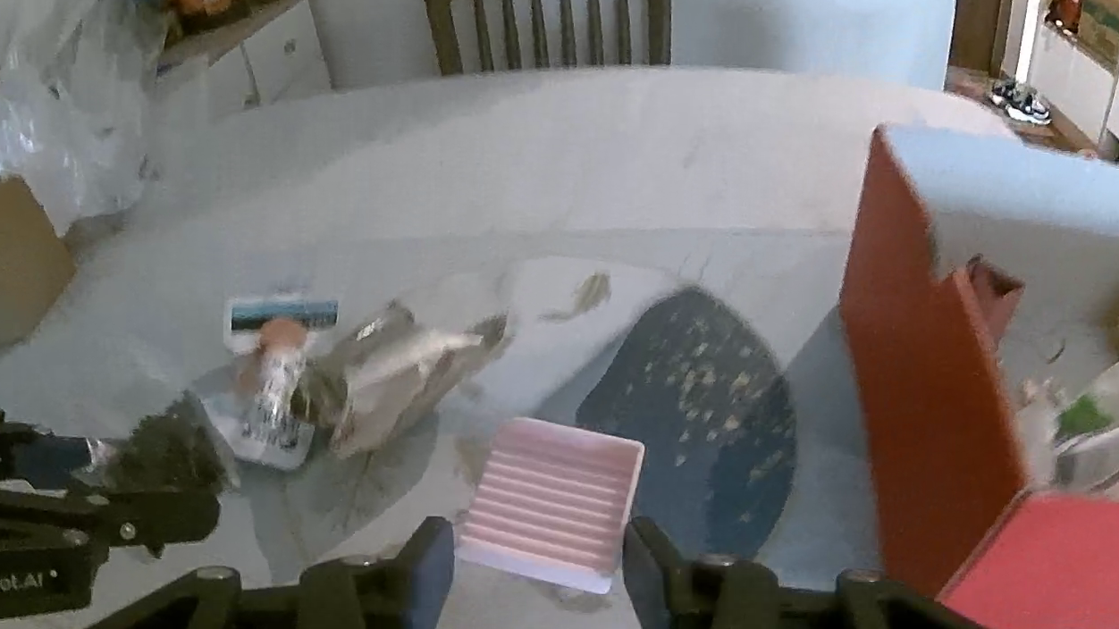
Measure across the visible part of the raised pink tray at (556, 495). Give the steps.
Physical span ≈ 3.6 cm
Edge pixels: (530, 578), (565, 425)
Span in the image = sqrt((565 - 530)^2 + (578 - 425)^2) = 157 px
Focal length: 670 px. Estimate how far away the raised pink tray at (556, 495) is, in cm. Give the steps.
Distance from the camera = focal length * physical span / span in the image = 670 * 3.6 / 157 = 15.4 cm
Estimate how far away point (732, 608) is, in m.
0.081
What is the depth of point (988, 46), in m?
2.205
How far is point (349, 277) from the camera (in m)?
0.402
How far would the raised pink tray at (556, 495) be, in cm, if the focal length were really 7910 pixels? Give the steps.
Distance from the camera = focal length * physical span / span in the image = 7910 * 3.6 / 157 = 181.4 cm
